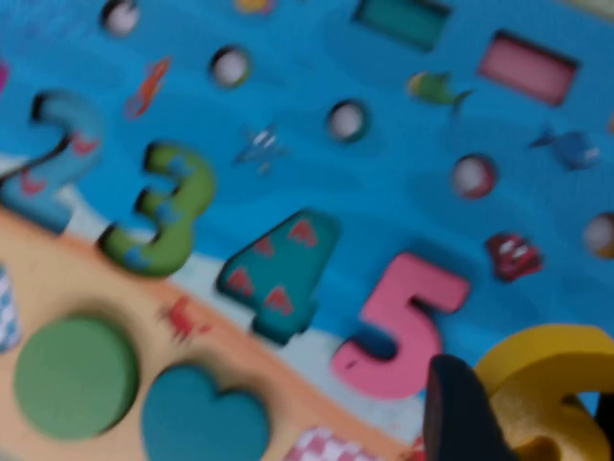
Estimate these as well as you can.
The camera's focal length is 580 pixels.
How much distance separates the camera from the board @ (384, 192), in m?
0.172
distance from camera to the spot at pixel (565, 410), in m?
0.108
I'd like the distance from the camera to the spot at pixel (224, 358). (in m)
0.175
